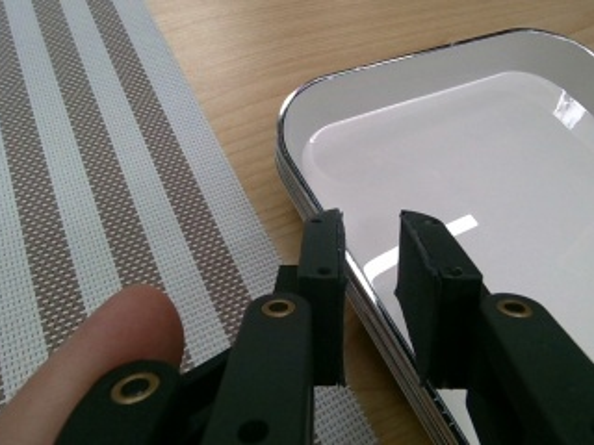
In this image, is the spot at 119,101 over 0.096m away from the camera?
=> yes
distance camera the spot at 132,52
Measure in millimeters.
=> The depth of the spot at 132,52 is 189mm.
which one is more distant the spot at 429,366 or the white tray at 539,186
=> Of the spot at 429,366 and the white tray at 539,186, the one sitting further away is the white tray at 539,186.
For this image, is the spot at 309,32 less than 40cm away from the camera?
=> yes
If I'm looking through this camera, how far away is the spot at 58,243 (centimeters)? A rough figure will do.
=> In camera coordinates, the spot at 58,243 has a depth of 14cm.
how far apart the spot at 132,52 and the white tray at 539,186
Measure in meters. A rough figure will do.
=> The vector from the spot at 132,52 to the white tray at 539,186 has a length of 0.19m.
